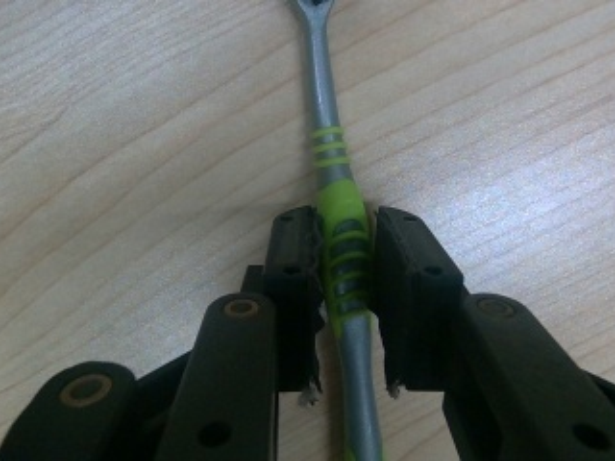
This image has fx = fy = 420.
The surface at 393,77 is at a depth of 0.103 metres.
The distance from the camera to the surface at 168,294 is 0.110 metres.
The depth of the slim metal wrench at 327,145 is 0.101 metres.
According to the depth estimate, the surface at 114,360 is 0.112 metres from the camera.
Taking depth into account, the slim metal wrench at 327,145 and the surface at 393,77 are 0.023 metres apart.
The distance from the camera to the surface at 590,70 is 0.104 metres.
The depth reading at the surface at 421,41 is 0.101 metres.
